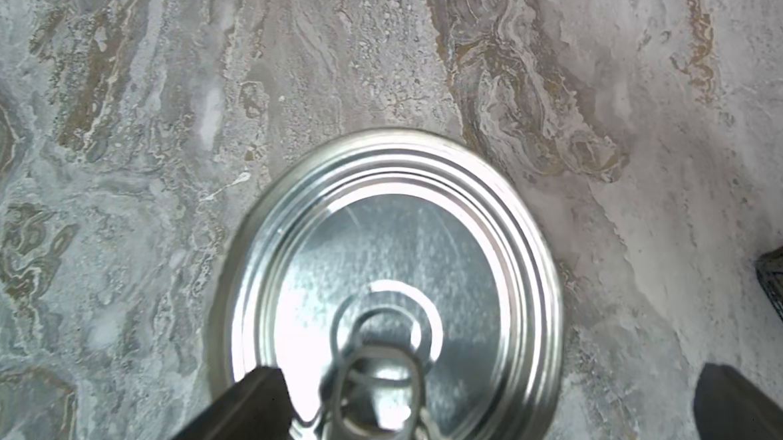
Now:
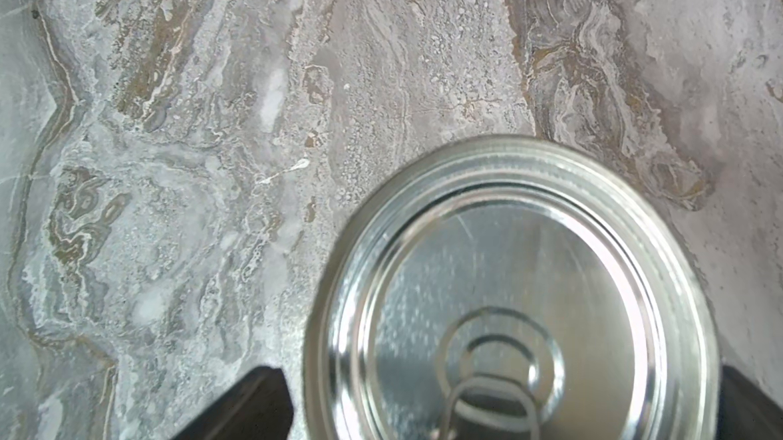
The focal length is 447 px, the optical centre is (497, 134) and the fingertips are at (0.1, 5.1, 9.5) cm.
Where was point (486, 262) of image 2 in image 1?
[371, 244]
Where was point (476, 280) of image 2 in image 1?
[363, 262]
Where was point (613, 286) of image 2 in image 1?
[482, 254]
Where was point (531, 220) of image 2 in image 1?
[409, 203]
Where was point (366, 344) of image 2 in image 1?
[267, 331]
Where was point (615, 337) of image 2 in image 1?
[484, 298]
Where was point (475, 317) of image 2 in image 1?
[363, 295]
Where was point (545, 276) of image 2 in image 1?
[422, 251]
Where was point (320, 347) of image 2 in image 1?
[226, 340]
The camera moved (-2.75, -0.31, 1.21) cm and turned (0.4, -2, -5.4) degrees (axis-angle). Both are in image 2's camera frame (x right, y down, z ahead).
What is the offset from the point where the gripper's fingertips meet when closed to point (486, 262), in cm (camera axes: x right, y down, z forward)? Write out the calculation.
Match in image 1: (371, 244)
Lens distortion: small
Without the rotation = (371, 244) rotated by (-0.4, 2, 5.4) degrees = (378, 235)
Parallax in x = 378 - 486 = -108 px
Pixels from centre = 378 - 497 = -119 px
Depth = (focal length * move right - pixels from centre * move ahead) / parallax = (447 * (-2.75) - (-119) * 1.21) / (-108) = (-1229.25 - (-143.99)) / (-108) = -1085.26 / (-108) = 10.0 cm
Right of the camera ≈ -0.2 cm
Down from the camera ≈ 2.7 cm
Offset = (right, down, depth) - fingertips = (-0.2, 2.7, 10.0) - (0.1, 5.1, 9.5) = (-0.3, -2.4, 0.5) cm
If I closed now, would that point be between the fingertips? no
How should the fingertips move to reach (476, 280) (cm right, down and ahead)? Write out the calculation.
Match in image 1: (363, 262)
Lens distortion: small
Without the rotation = (363, 262) rotated by (-0.4, 2, 5.4) degrees = (368, 252)
Parallax in x = 368 - 476 = -108 px
Pixels from centre = 368 - 497 = -129 px
Depth = (focal length * move right - pixels from centre * move ahead) / parallax = (447 * (-2.75) - (-129) * 1.21) / (-108) = (-1229.25 - (-156.09)) / (-108) = -1073.16 / (-108) = 9.9 cm
Right of the camera ≈ -0.5 cm
Down from the camera ≈ 3.0 cm
Offset = (right, down, depth) - fingertips = (-0.5, 3.0, 9.9) - (0.1, 5.1, 9.5) = (-0.6, -2.1, 0.4) cm
If I closed now, would that point be between the fingertips? maybe
